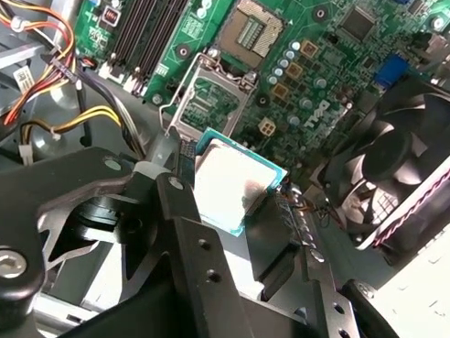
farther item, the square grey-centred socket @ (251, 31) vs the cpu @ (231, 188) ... the square grey-centred socket
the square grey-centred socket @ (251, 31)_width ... 3.9 cm
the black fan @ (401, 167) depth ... 20.5 cm
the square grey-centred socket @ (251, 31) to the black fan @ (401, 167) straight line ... 15.0 cm
